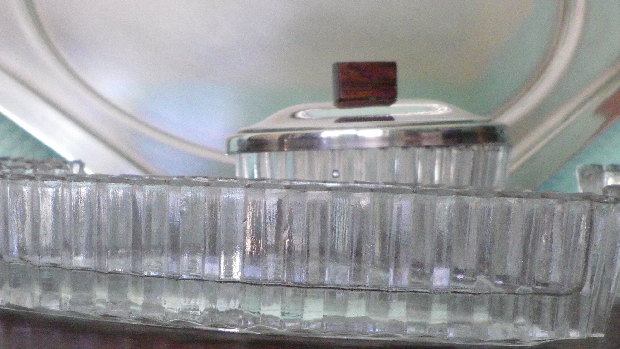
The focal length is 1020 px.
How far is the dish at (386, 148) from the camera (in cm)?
41.3
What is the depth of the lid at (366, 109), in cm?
40.8
